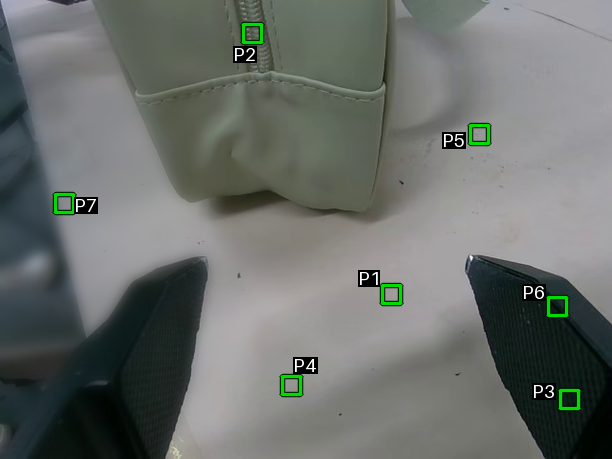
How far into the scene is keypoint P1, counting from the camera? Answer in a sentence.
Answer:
The depth is 0.140 meters.
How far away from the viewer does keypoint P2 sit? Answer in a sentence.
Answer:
Its depth is about 0.120 meters.
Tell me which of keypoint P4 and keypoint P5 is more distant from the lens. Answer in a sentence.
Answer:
Keypoint P5 is the more distant one.
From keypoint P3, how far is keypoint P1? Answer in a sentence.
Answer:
It comes to 0.077 meters.
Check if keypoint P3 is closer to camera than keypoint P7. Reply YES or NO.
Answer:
YES.
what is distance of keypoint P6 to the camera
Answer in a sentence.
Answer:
It's 0.069 meters away.
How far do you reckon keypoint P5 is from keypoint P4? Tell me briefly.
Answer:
0.153 meters or so.
